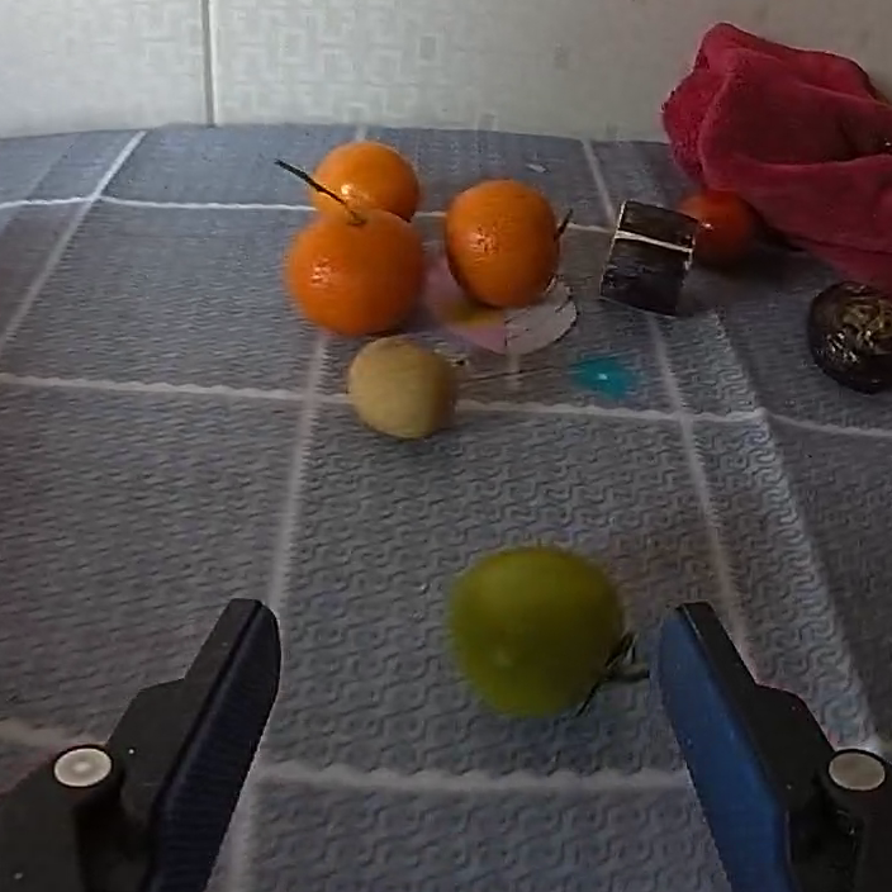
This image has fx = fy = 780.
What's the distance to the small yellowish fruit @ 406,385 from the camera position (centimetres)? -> ~19.3 centimetres
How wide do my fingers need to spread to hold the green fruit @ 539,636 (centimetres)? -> ~3.2 centimetres
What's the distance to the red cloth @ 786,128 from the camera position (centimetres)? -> ~26.2 centimetres
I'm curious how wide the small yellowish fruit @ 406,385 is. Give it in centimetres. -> ~2.8 centimetres
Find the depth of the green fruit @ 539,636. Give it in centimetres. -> ~13.6 centimetres
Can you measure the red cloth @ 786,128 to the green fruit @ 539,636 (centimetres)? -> ~22.0 centimetres
